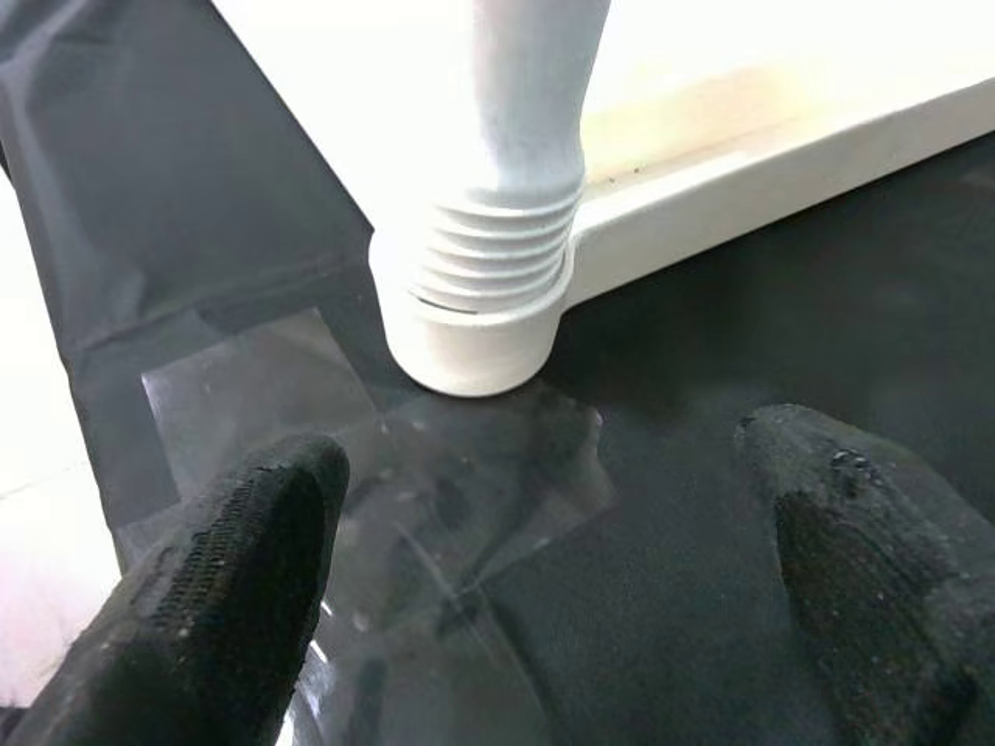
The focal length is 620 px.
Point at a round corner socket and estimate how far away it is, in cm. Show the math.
Position in the image: (457, 353)
Endpoints: (381, 312), (557, 326)
Apparent size = √((557 - 381)² + (326 - 312)²) = 177 px
Real size ≈ 4.6 cm
Depth = focal length · real size / apparent size = 620 · 4.6 / 177 = 16.1 cm
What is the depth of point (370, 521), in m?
0.15
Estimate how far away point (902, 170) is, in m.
0.25
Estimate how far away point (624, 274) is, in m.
0.19
